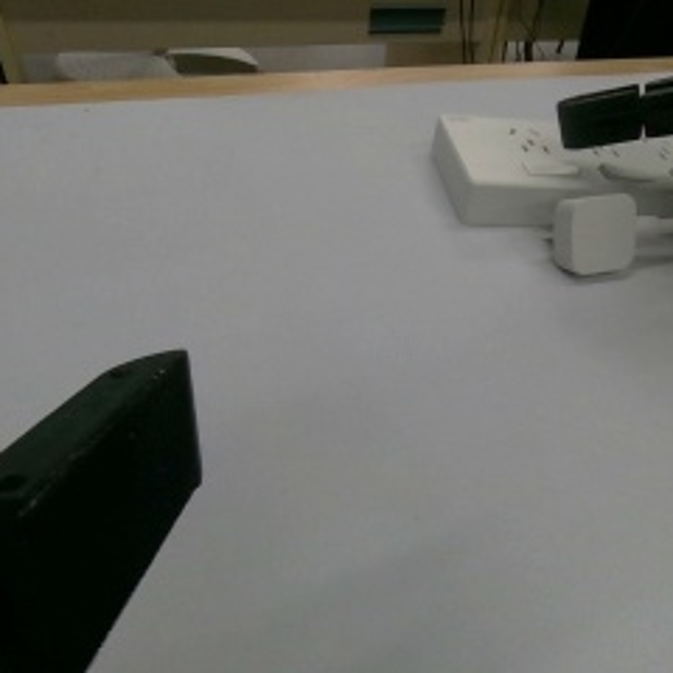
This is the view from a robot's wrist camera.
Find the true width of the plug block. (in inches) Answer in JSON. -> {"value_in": 1.5}
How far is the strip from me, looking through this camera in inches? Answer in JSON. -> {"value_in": 12.9}
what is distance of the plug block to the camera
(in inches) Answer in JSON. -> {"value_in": 11.2}
